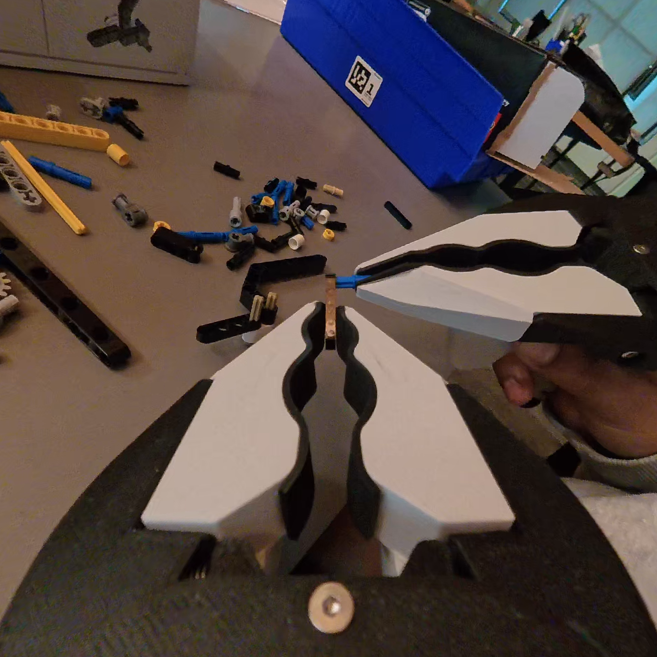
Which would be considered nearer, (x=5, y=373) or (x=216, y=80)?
(x=5, y=373)

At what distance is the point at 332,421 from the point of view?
179mm

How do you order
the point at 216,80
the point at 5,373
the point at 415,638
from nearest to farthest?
the point at 415,638 → the point at 5,373 → the point at 216,80

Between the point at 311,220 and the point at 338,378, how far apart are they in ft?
0.39

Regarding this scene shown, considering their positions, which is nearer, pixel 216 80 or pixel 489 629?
pixel 489 629

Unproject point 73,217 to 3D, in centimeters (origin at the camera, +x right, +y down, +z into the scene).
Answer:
(-11.0, -4.7, 17.1)

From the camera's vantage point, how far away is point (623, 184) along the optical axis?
11.186 ft

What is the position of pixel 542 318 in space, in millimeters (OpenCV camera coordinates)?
(75, -3, 133)

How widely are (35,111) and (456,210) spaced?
0.36 m

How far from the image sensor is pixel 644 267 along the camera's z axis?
0.481 ft

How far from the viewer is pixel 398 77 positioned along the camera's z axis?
39.1cm

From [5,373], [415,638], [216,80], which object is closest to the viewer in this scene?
[415,638]

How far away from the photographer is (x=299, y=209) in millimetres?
256

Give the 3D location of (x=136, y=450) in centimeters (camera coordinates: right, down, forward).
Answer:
(-3.8, 2.5, 7.7)

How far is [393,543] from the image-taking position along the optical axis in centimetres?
7.2

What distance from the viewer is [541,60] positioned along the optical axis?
1.190ft

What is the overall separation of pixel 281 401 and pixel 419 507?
38 millimetres

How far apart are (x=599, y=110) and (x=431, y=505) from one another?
5.519 feet

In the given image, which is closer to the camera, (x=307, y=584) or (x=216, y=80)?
(x=307, y=584)

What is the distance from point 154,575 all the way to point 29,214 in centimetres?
17.2

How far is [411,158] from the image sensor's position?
0.41 metres

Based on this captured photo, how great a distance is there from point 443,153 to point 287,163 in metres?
0.18

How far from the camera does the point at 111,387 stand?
0.14 meters
